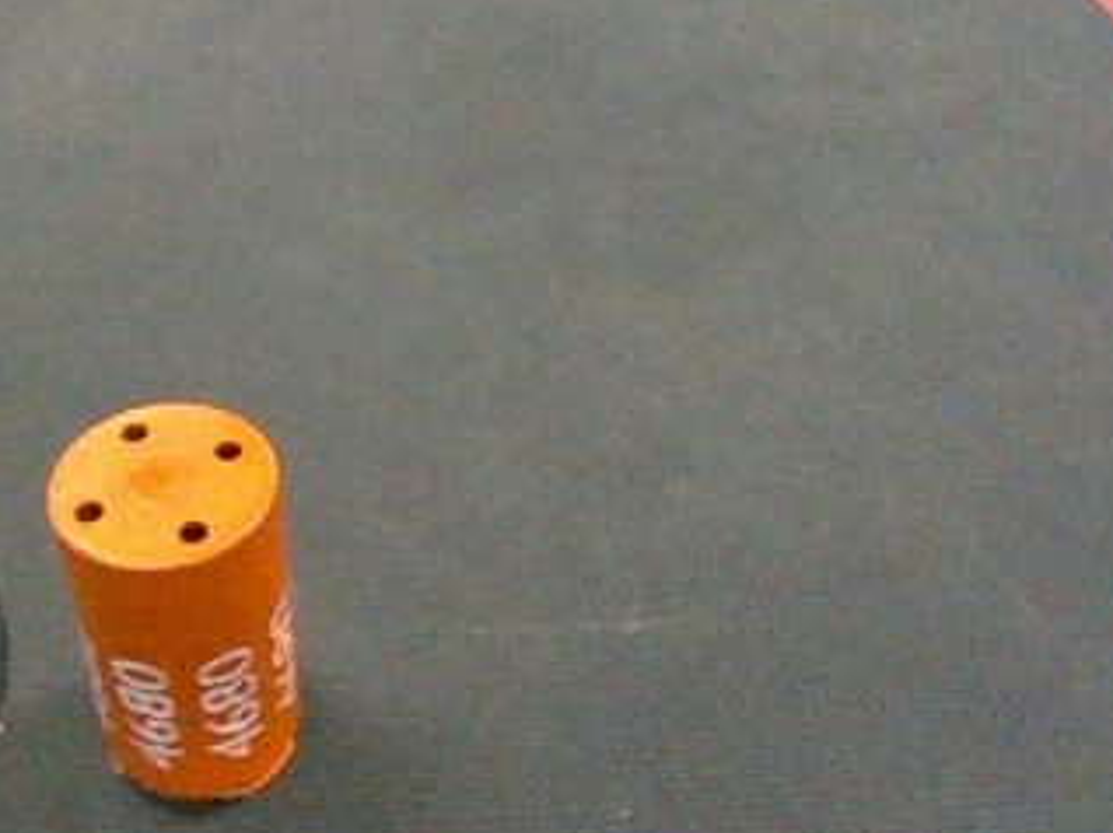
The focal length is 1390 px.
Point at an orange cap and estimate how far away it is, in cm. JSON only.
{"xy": [180, 603], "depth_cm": 26.4}
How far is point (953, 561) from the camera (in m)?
0.36
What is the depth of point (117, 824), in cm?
30.3
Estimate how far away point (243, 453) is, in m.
0.28
